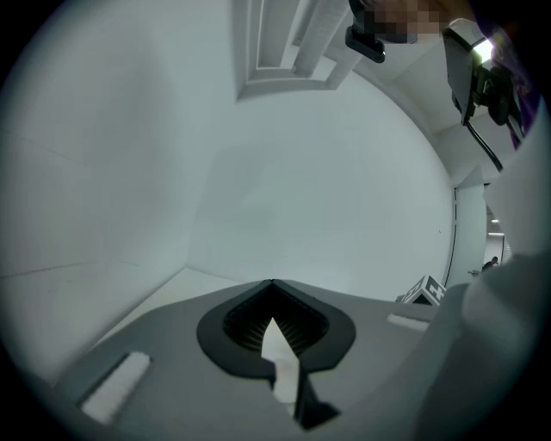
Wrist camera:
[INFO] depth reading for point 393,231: 26 in.
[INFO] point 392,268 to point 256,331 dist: 40 in.
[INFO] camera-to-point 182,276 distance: 16 in.
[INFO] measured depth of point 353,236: 24 in.
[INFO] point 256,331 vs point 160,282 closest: Point 256,331.
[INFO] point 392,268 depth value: 26 in.
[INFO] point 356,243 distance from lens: 24 in.
